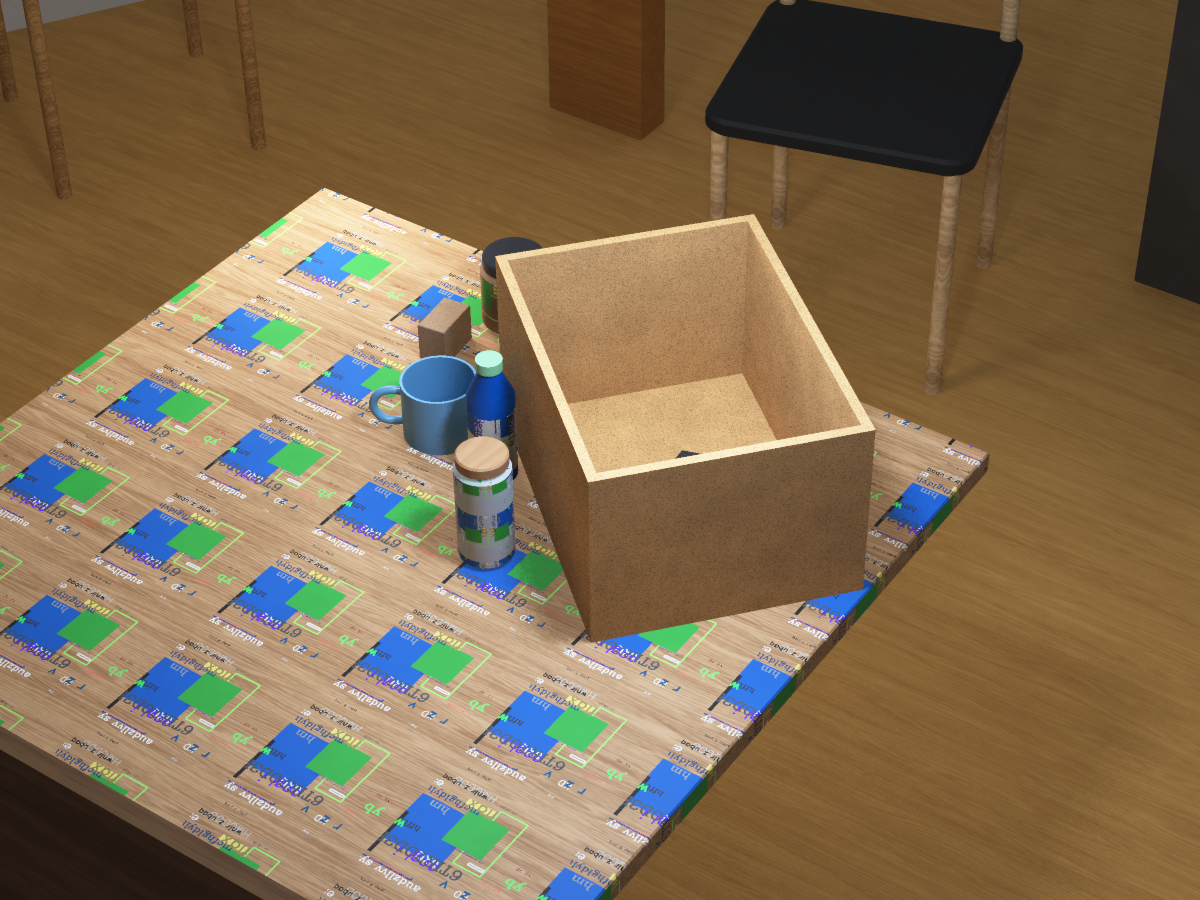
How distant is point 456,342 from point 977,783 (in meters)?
1.038

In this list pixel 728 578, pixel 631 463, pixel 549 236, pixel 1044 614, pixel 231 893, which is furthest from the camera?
pixel 549 236

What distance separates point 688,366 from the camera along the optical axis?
2.891 m

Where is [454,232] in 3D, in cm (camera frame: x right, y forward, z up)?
(-26.4, 448.4, 39.5)

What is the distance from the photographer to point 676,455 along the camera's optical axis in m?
2.804

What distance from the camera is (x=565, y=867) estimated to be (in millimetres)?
2342

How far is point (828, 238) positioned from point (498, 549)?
1949 mm

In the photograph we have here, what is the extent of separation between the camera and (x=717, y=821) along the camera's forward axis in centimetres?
338.9

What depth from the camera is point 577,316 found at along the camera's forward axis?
2.801 meters

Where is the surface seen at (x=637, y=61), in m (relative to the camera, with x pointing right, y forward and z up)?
(0.070, 4.604, 0.724)

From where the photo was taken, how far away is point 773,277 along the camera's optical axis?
2.718 m

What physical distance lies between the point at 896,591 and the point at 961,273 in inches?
33.19

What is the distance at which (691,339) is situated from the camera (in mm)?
2866

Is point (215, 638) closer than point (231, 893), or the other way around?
point (231, 893)

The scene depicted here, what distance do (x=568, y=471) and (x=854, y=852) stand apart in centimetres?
103.9

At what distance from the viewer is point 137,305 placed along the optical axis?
4.322 metres

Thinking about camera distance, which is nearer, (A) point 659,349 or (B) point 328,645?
(B) point 328,645

